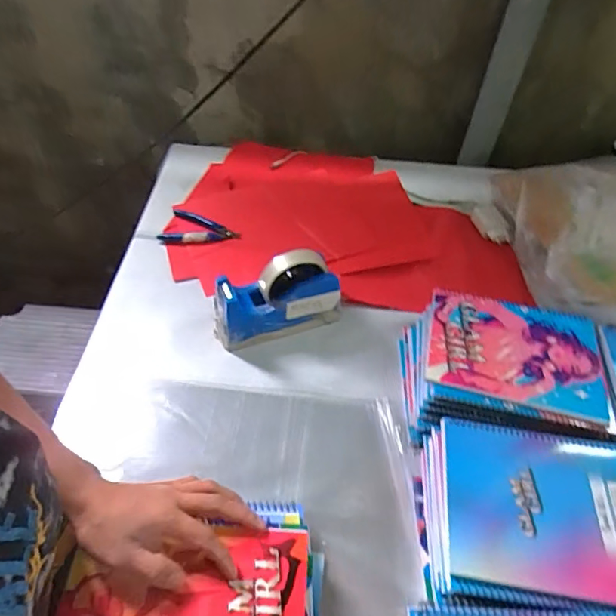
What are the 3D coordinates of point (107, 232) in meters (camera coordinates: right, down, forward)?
(-0.535, -0.202, 1.263)

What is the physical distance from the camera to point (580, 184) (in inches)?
26.03

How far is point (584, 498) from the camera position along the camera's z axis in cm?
45.2

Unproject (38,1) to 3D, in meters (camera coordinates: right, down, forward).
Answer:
(-0.470, -0.535, 0.828)

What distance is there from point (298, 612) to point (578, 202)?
1.982ft

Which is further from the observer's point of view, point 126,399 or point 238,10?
point 238,10

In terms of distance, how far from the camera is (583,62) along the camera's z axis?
0.839m

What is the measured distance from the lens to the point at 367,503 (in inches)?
19.57

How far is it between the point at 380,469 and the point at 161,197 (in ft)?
1.831

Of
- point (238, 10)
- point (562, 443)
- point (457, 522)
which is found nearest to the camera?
point (457, 522)

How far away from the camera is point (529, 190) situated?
0.715 m

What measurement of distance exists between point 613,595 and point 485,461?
0.462 ft

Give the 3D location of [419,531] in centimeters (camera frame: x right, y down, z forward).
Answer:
(11.4, 22.8, 48.5)

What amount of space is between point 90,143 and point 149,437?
0.787m

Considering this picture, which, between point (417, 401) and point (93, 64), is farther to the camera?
point (93, 64)

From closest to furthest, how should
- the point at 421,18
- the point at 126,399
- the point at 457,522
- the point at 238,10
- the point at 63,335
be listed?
the point at 457,522, the point at 126,399, the point at 421,18, the point at 238,10, the point at 63,335

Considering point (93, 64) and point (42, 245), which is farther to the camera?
point (42, 245)

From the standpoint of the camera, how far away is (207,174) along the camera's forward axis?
0.829m

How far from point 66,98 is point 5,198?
1.251 feet

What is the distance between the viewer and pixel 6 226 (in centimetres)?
124.5

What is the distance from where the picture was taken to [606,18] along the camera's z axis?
0.791 meters

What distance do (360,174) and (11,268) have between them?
1.056m

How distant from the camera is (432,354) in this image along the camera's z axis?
0.553 metres
